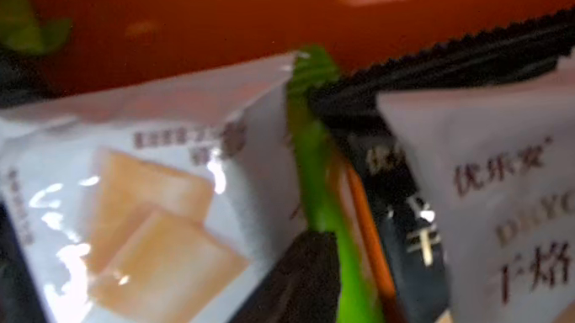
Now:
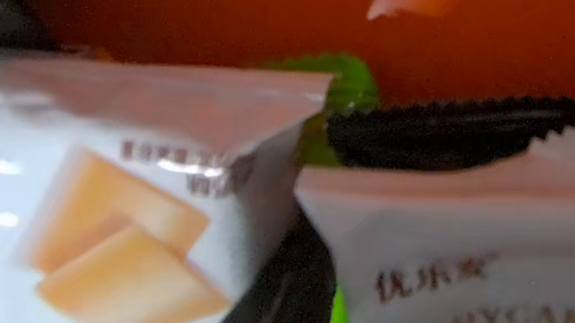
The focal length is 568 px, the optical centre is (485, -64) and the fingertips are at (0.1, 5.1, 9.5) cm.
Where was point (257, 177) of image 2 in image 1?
[251, 145]
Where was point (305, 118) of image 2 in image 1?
[280, 87]
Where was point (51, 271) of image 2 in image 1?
[99, 271]
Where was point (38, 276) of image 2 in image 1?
[89, 279]
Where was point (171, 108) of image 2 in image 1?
[168, 102]
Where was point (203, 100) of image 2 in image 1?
[192, 91]
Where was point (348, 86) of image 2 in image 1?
[314, 71]
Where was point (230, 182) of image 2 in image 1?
[225, 148]
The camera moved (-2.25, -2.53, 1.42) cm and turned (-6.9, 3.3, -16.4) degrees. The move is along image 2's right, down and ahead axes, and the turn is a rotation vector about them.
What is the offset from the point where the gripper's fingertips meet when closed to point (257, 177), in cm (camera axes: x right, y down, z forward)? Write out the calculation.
In image 1: (251, 145)
Lens distortion: small
Without the rotation = (251, 145) rotated by (6.9, -3.3, 16.4) degrees = (179, -2)
Shift in y = -2 − 177 = -179 px
Pixels from centre = -2 − (-64) = 62 px
Depth = (focal length × move down − pixels from centre × move ahead) / shift = (568 × (-2.53) − 62 × 1.42) / (-179) = (-1437.04 − 88.04) / (-179) = -1525.08 / (-179) = 8.5 cm
Right of the camera ≈ -3.5 cm
Down from the camera ≈ 3.4 cm
From the fingertips = (right, down, depth) − fingertips = (-3.5, 3.4, 8.5) − (0.1, 5.1, 9.5) = (-3.6, -1.7, -1.0) cm
Between the fingers? no
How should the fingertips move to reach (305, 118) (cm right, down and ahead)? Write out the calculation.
In image 1: (280, 87)
Lens distortion: small
Without the rotation = (280, 87) rotated by (6.9, -3.3, 16.4) degrees = (222, -49)
Shift in y = -49 − 118 = -167 px
Pixels from centre = -49 − (-64) = 15 px
Depth = (focal length × move down − pixels from centre × move ahead) / shift = (568 × (-2.53) − 15 × 1.42) / (-167) = (-1437.04 − 21.3) / (-167) = -1458.34 / (-167) = 8.7 cm
Right of the camera ≈ -2.8 cm
Down from the camera ≈ 2.6 cm
From the fingertips = (right, down, depth) − fingertips = (-2.8, 2.6, 8.7) − (0.1, 5.1, 9.5) = (-2.9, -2.5, -0.8) cm
Between the fingers? no
